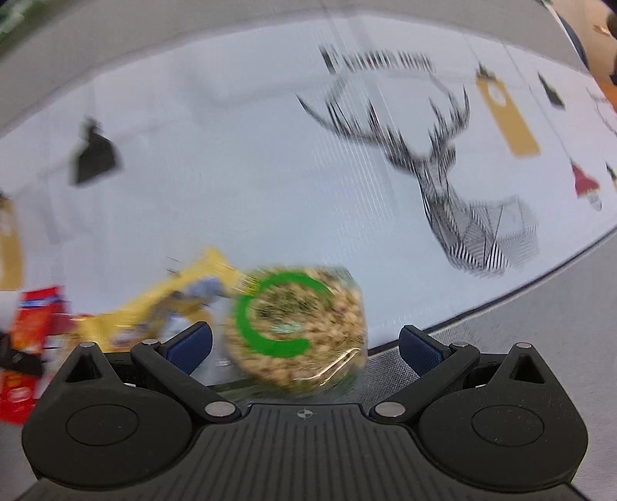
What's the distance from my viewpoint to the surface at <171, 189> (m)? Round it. I'd say 0.21m.
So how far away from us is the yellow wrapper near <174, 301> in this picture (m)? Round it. Roughly 0.17m.
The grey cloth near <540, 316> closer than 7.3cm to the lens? nope
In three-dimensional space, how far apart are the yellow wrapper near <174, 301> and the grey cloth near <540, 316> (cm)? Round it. Best guess: 25cm.
